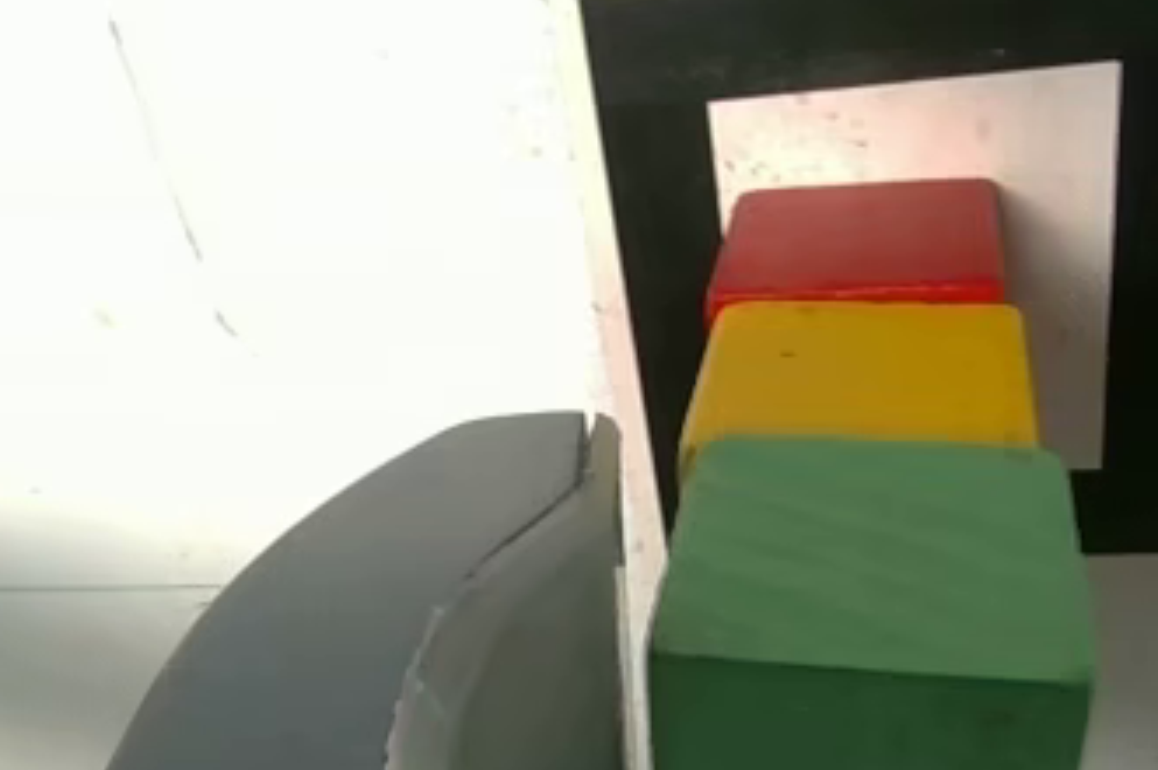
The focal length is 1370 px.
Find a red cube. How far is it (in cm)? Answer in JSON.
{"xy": [911, 239], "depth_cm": 19.6}
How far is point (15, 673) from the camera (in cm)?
32.1
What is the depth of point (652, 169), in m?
0.222
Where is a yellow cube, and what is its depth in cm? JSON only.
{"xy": [795, 369], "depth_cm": 16.8}
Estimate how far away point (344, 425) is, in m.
0.263
